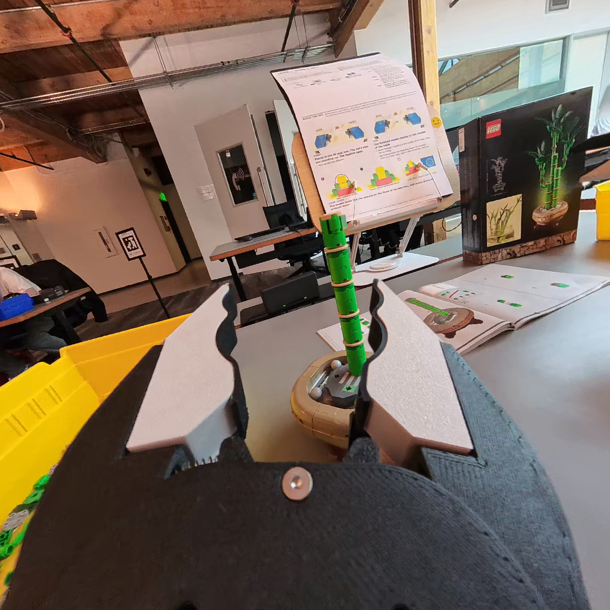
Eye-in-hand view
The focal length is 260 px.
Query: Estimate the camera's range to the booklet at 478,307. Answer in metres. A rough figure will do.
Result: The depth is 0.37 metres.
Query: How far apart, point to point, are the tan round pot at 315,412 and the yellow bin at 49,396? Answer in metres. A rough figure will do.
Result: Best guess: 0.32 metres.
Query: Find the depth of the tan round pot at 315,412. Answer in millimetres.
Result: The depth is 194 millimetres.
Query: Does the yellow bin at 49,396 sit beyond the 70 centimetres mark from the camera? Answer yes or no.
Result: No
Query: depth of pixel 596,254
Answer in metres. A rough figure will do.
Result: The depth is 0.44 metres.
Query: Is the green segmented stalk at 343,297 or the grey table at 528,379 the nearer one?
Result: Should be the green segmented stalk.
